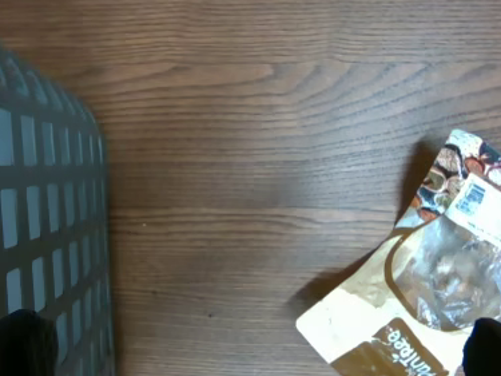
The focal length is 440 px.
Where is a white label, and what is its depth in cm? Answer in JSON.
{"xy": [481, 209], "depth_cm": 31.9}
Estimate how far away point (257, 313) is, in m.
0.380
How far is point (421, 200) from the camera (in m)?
0.339
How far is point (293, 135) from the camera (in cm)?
37.1
